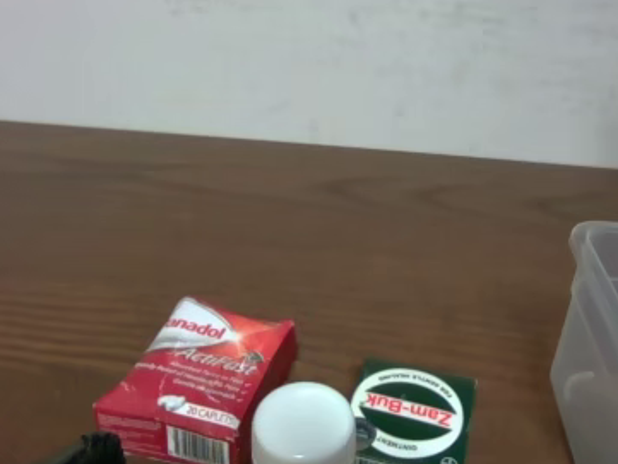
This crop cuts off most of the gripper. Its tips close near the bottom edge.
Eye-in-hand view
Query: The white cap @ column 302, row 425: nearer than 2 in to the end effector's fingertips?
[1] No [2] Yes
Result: [1]
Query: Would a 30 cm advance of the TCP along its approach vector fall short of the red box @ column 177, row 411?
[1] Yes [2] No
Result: [2]
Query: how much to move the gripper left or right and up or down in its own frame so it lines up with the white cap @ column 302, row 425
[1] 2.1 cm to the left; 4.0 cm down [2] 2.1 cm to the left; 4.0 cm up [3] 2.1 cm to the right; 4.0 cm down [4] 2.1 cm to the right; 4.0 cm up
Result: [1]
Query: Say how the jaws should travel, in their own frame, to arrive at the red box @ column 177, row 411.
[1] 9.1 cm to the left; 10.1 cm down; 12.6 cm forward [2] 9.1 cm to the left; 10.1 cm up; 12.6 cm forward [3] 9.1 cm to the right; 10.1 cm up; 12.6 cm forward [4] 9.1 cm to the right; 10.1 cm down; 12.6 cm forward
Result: [1]
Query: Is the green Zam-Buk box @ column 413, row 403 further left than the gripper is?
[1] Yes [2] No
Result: [2]
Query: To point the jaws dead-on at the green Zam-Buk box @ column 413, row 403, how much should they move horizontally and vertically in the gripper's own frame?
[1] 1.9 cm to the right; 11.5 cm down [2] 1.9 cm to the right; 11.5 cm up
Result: [1]
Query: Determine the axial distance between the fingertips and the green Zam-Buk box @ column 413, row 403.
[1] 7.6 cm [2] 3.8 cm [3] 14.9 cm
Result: [3]
